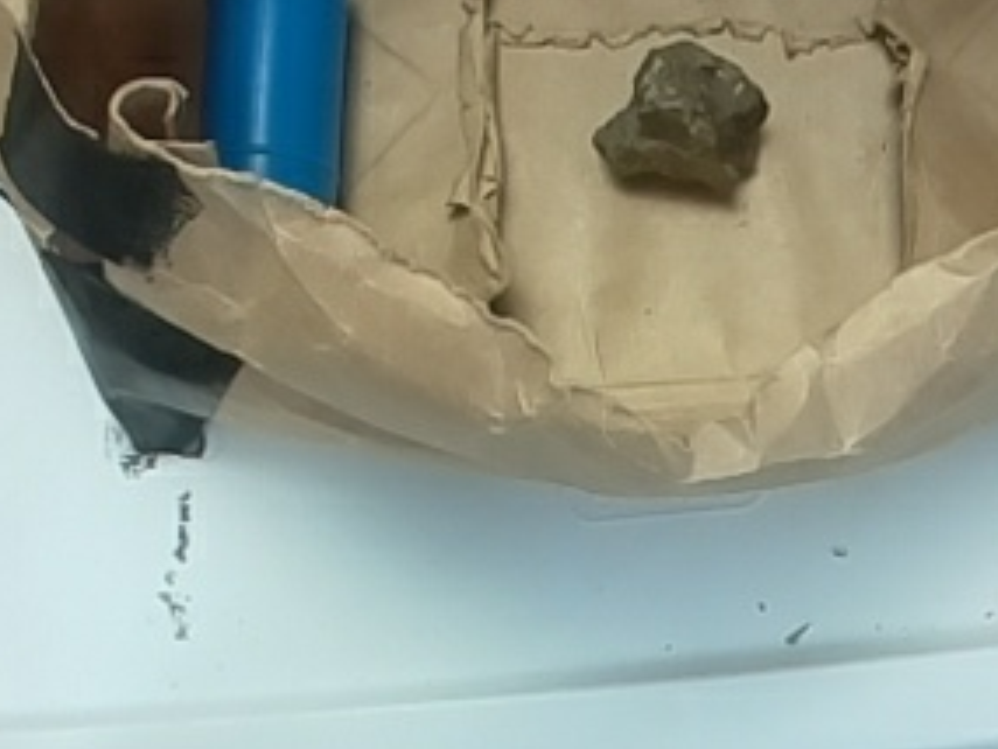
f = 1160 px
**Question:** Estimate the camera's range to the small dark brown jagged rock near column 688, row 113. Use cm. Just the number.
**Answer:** 26.8

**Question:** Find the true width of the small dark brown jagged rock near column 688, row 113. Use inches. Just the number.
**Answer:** 1.4

